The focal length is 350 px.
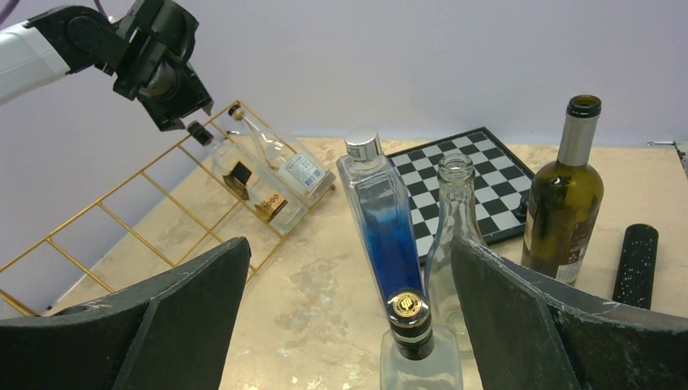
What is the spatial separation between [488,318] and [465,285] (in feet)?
0.08

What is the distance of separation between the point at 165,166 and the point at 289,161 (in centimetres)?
50.0

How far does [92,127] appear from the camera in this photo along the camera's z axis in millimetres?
812

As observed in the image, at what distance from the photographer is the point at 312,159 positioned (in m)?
0.72

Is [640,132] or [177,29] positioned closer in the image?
[177,29]

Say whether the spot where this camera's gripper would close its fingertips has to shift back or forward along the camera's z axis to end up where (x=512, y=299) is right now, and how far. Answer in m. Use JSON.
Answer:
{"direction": "back", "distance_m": 0.059}

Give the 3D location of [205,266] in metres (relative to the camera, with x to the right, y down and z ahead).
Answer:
(-0.044, 0.020, 0.107)

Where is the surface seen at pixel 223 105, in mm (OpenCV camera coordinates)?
(-392, -292, 1082)

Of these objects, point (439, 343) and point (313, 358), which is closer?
point (439, 343)

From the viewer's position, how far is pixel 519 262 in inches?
21.76

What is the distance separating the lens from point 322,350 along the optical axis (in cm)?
52.1

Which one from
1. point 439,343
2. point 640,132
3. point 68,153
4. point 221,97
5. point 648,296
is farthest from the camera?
point 221,97

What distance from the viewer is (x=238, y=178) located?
25.99 inches

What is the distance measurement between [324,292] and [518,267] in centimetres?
52.2

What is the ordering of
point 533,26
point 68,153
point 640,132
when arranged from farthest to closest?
point 68,153, point 640,132, point 533,26

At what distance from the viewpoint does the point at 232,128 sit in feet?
2.33

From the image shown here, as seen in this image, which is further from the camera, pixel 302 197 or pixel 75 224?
pixel 75 224

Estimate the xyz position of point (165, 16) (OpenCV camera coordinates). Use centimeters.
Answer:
(-22.7, -22.4, 42.6)

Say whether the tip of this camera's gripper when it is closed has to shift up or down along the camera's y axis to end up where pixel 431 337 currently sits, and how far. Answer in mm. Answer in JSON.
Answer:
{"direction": "down", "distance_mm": 71}

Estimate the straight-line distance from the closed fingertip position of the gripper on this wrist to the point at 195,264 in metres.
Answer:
0.06

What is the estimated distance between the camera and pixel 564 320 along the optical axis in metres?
0.07

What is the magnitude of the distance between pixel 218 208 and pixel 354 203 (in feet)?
1.87

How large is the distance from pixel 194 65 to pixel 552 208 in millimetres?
1010

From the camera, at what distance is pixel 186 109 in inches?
21.57

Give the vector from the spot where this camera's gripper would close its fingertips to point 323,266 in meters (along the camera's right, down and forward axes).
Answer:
(-0.048, 0.093, 0.493)

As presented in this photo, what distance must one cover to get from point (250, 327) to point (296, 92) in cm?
62.0

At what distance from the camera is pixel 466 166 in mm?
297
